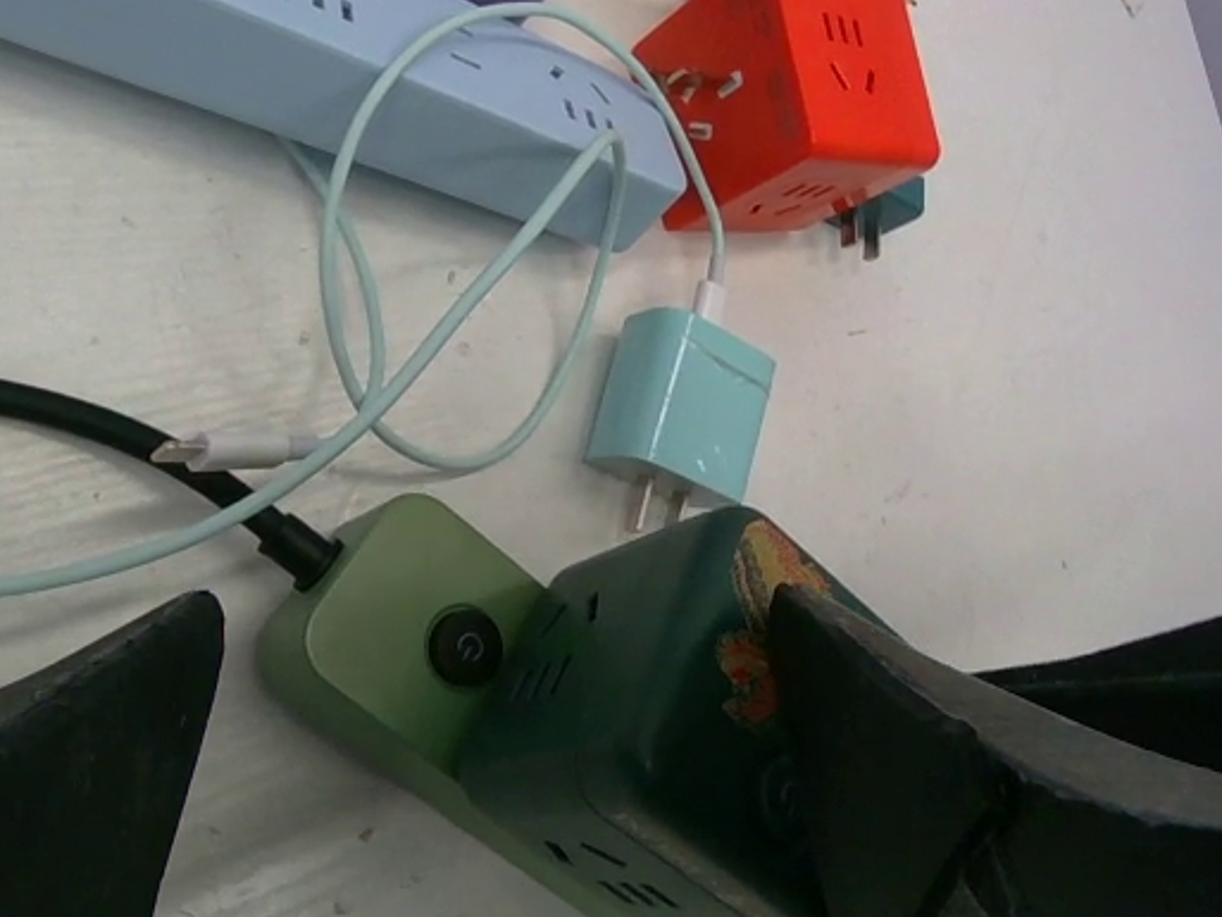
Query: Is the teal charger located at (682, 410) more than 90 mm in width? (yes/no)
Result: No.
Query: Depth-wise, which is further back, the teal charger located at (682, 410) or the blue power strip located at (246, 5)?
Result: My answer is the teal charger.
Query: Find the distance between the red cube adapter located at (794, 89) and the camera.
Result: About 23.7 cm.
